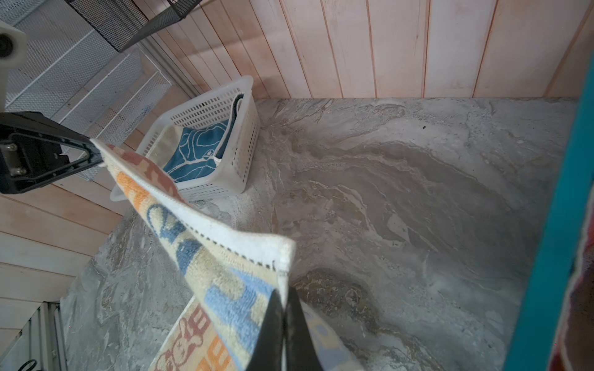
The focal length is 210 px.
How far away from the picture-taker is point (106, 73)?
553mm

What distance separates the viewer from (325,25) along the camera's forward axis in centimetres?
34.8

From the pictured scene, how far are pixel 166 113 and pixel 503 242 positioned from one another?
2.315ft

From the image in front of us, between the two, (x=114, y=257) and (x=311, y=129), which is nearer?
(x=311, y=129)

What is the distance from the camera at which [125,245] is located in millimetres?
534

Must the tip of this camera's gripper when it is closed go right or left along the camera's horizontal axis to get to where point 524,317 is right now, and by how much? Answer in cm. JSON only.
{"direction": "right", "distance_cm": 13.7}

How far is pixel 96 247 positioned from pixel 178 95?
51.5 cm

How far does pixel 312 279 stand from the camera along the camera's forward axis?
28.0 cm

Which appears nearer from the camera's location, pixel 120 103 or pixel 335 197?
pixel 335 197

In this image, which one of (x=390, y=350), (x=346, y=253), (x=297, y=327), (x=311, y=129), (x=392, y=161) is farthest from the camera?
(x=311, y=129)

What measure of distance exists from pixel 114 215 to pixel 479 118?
914mm

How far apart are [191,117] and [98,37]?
28.5 centimetres

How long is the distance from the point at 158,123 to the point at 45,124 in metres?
0.415

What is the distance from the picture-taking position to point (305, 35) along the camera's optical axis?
0.381 m

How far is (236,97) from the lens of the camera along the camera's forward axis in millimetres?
433

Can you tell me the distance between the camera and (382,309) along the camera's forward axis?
0.755 feet

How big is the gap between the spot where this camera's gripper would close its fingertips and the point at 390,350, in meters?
0.195

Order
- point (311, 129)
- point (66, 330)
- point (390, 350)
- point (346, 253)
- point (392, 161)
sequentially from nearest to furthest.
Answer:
point (390, 350)
point (346, 253)
point (392, 161)
point (311, 129)
point (66, 330)

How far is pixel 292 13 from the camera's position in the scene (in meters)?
0.361

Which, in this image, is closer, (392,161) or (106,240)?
(392,161)

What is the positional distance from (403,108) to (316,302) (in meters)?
0.317

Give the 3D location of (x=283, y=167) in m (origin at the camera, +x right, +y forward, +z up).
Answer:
(-0.001, 0.412, 0.027)

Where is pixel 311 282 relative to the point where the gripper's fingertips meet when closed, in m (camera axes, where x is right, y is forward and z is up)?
(0.038, 0.185, -0.076)

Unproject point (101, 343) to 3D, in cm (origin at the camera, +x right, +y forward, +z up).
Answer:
(-35.0, 40.0, -29.2)

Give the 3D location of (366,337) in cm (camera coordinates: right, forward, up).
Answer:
(9.0, 22.4, -15.8)

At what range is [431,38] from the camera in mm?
288

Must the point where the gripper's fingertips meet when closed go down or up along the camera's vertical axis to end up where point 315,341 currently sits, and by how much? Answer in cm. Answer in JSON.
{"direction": "down", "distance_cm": 2.8}
